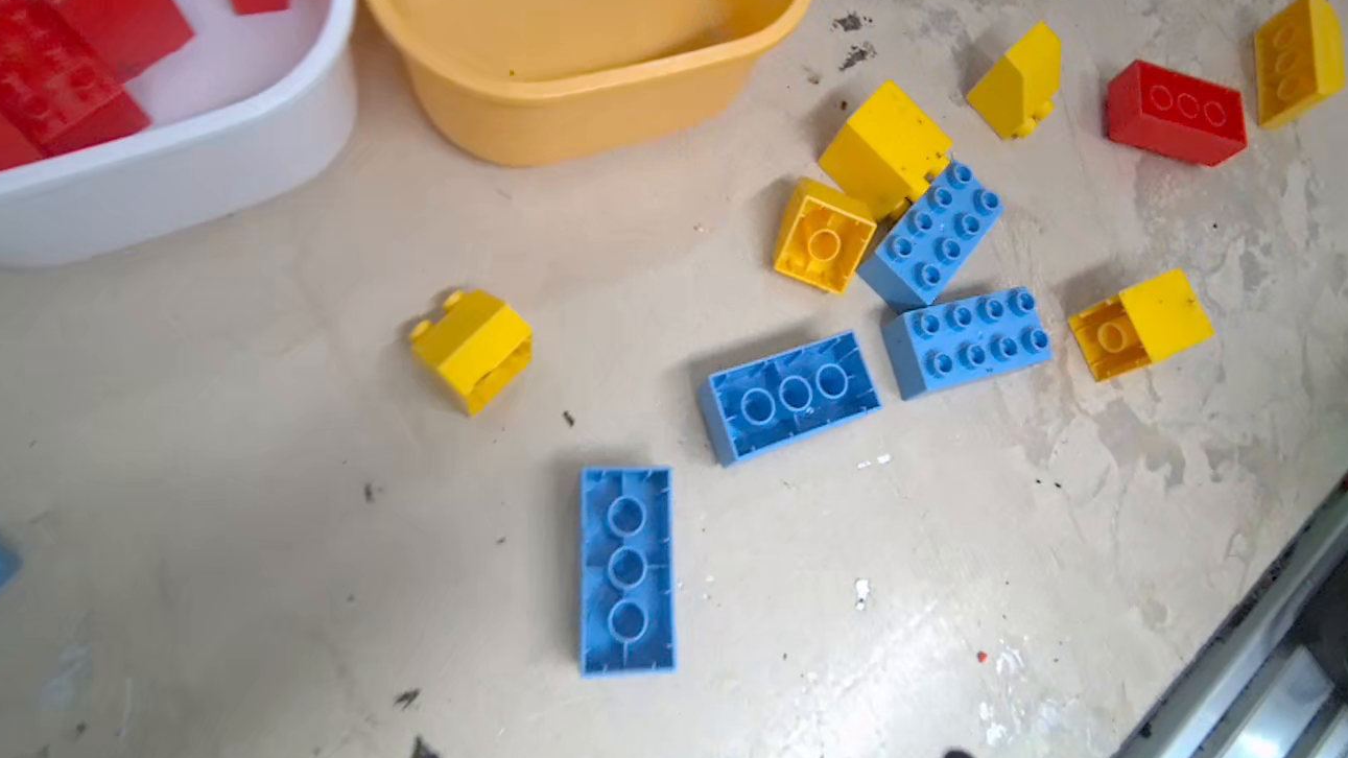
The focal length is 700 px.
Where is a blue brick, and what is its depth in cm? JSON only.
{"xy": [778, 399], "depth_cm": 26.5}
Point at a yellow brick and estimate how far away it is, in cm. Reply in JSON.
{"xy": [1301, 43], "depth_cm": 38.0}
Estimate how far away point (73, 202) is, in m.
0.202
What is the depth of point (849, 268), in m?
0.292
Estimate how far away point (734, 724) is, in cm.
25.3
